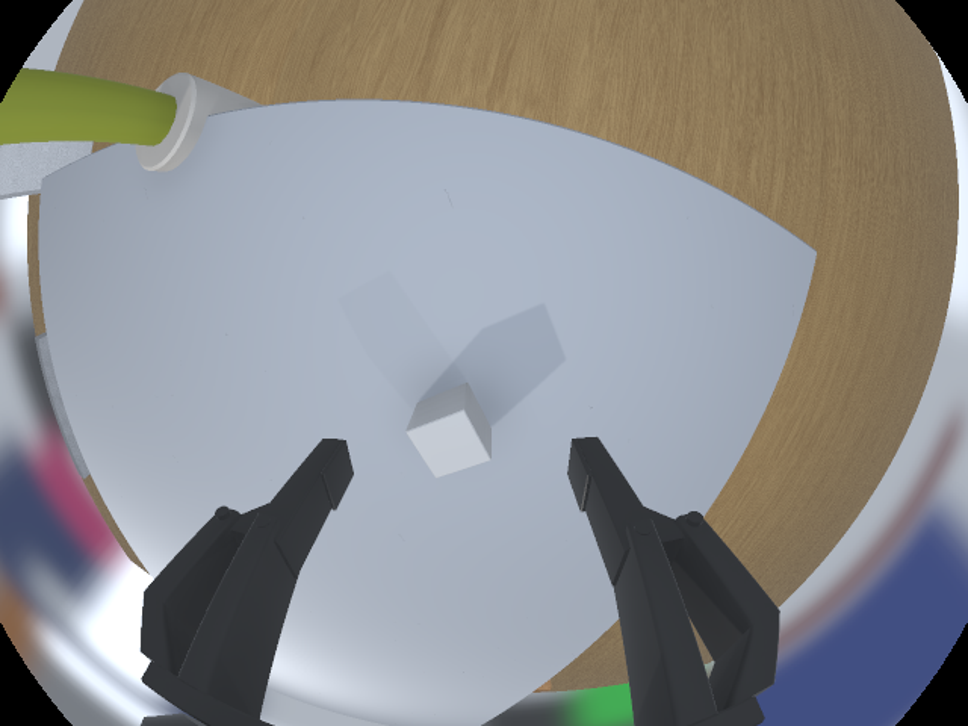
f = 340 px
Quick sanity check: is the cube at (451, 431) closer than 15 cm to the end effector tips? Yes.
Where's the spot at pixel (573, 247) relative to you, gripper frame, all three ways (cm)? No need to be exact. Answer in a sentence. Go 7 cm right, 7 cm up and 11 cm forward.
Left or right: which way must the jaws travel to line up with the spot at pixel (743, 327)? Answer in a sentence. It's right for the spot at pixel (743, 327).
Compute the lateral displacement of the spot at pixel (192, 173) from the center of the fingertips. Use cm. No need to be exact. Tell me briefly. Roughly 23 cm left for the spot at pixel (192, 173).
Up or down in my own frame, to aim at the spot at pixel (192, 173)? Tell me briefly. In the picture, up.
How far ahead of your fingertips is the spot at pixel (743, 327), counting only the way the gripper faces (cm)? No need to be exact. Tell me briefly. Around 11 cm to go.
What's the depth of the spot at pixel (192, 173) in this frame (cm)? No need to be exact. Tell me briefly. 18 cm, roughly.
